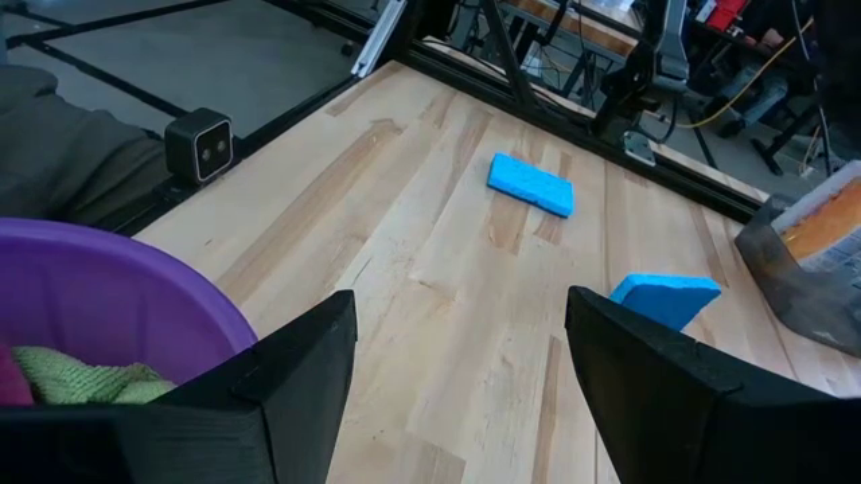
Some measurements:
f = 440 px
(1) Would a rightward sideways sweep of the gripper, in the camera's view, be the direction that could clip the blue sponge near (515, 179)?
Solution: yes
(2) Which vertical edge of the picture, left or right, is nearest to the purple bucket near (105, 301)?
Solution: left
